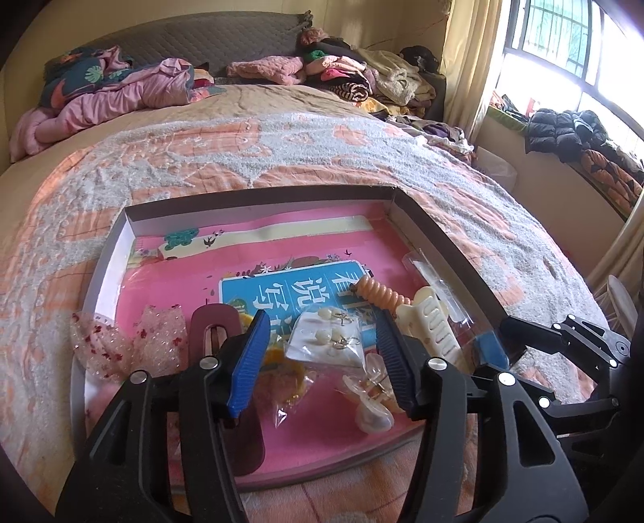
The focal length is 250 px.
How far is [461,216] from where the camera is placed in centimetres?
33.0

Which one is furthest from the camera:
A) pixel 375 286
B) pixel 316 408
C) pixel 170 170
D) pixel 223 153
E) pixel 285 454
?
pixel 223 153

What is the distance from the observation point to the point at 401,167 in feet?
1.429

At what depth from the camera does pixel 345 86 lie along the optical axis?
1227 mm

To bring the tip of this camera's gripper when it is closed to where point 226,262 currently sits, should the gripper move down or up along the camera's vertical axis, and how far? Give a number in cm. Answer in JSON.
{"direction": "up", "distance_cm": 3.0}

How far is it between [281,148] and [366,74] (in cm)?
132.1

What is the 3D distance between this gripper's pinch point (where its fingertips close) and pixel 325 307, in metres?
0.050

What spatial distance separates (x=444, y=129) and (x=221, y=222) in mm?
1438

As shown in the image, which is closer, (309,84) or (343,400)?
(343,400)

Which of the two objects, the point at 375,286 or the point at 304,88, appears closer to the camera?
the point at 375,286

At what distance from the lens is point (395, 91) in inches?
50.57

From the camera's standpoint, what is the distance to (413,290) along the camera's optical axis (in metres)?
0.208

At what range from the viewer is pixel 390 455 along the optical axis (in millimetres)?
109

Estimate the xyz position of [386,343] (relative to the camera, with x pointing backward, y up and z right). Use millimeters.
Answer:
(-99, -38, 28)

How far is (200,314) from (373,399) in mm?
111

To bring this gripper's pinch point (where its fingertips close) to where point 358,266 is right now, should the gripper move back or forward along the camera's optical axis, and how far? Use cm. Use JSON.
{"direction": "forward", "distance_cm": 8.7}

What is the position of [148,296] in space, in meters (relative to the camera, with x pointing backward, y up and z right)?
(-0.160, -0.032, -0.137)

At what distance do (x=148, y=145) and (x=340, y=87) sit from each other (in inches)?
49.22

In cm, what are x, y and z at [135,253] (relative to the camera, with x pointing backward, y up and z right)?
(-18.9, 0.3, -17.8)

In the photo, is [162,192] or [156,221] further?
[162,192]

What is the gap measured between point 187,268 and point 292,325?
0.338 feet

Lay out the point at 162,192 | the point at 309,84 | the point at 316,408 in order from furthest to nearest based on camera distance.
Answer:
1. the point at 309,84
2. the point at 162,192
3. the point at 316,408

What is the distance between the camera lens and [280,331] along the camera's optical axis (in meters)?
0.161

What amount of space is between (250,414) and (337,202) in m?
0.218

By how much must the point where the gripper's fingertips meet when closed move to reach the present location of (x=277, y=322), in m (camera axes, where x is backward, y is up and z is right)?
(-0.035, -0.011, -0.030)

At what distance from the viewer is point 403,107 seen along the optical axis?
1.380 metres

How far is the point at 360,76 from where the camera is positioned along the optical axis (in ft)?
4.036
